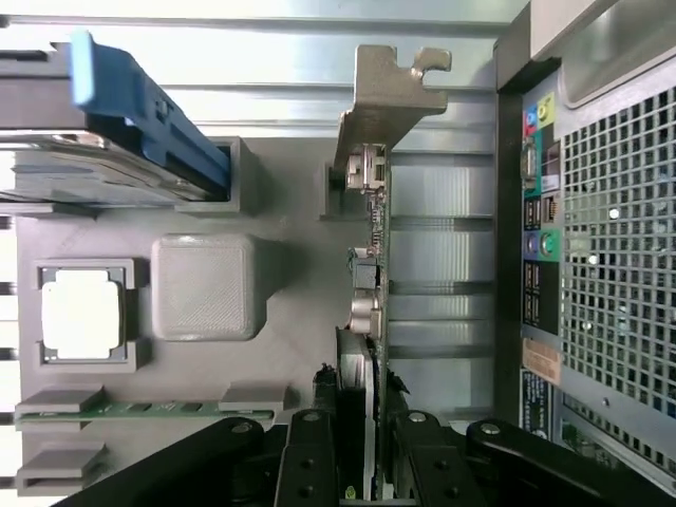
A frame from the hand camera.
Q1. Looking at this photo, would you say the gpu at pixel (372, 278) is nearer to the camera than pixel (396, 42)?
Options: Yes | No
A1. Yes

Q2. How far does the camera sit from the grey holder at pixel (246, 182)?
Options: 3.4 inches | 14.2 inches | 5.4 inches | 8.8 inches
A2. 8.8 inches

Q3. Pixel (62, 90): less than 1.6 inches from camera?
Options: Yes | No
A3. No

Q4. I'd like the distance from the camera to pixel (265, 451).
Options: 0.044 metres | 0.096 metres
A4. 0.096 metres

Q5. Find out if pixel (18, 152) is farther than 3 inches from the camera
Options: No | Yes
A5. Yes

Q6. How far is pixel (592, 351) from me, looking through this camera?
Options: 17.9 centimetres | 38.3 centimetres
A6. 17.9 centimetres

